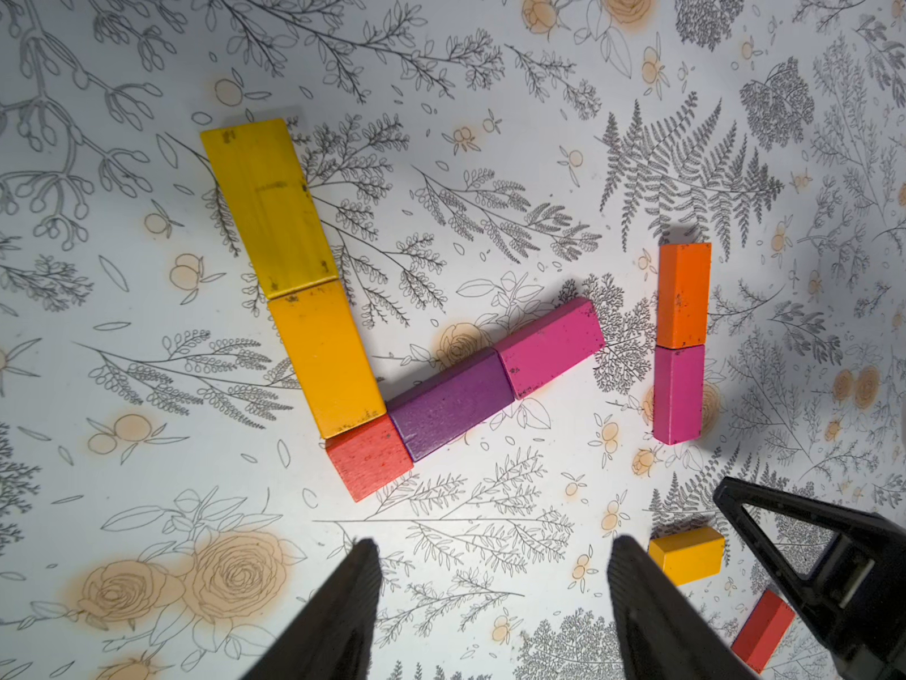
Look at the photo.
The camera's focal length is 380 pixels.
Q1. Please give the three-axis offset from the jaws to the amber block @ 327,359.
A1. Left by 69 millimeters, up by 7 millimeters and forward by 79 millimeters.

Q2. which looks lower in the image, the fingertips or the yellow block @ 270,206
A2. The fingertips.

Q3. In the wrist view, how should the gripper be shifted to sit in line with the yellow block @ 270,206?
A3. Left by 85 millimeters and up by 64 millimeters.

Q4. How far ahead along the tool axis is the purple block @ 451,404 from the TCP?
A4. 92 millimeters.

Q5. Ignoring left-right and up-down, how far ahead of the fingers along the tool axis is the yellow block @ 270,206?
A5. 91 millimeters.

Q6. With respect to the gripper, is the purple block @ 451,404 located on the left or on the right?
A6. Left.

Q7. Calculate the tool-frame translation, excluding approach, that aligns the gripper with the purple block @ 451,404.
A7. Left by 19 millimeters and down by 24 millimeters.

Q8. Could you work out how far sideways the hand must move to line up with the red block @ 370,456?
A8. Left by 56 millimeters.

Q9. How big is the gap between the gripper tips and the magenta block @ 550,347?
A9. 123 millimeters.

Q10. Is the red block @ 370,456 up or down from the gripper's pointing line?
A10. Down.

